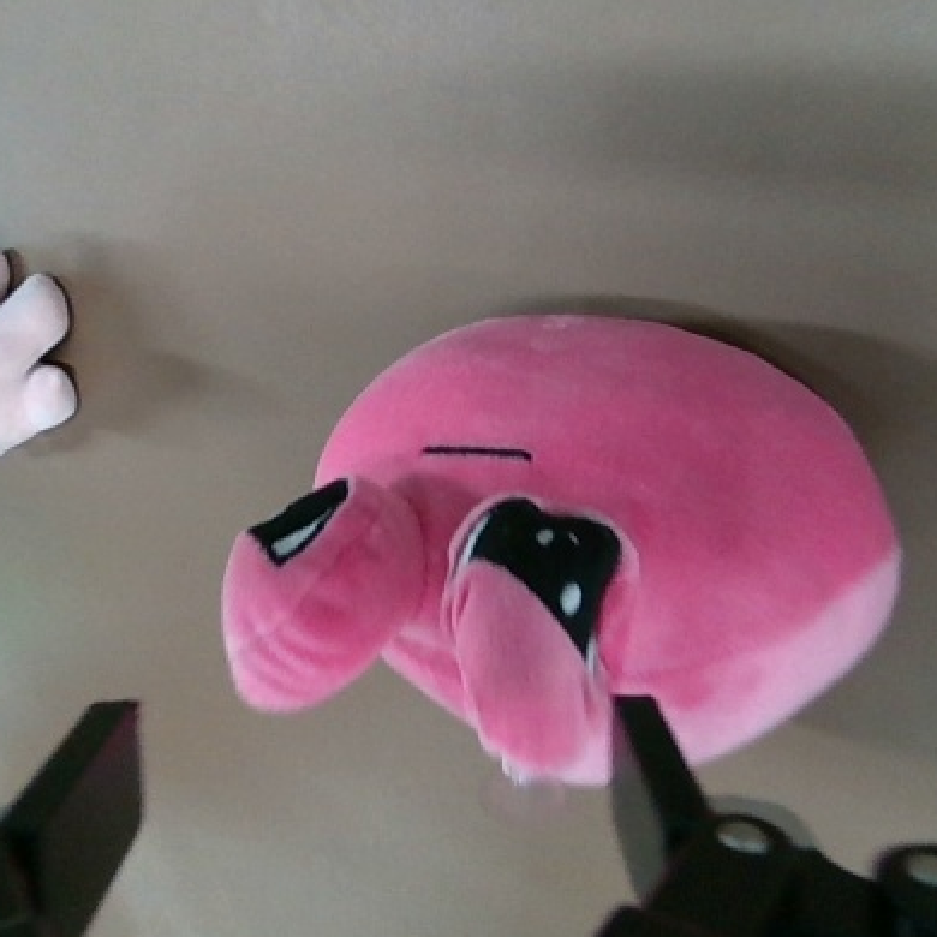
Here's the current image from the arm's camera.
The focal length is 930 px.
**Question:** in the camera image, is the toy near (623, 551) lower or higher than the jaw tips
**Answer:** higher

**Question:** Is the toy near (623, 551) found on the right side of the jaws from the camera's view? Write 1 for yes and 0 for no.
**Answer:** 1

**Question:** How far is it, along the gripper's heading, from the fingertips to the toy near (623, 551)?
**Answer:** 5.8 cm

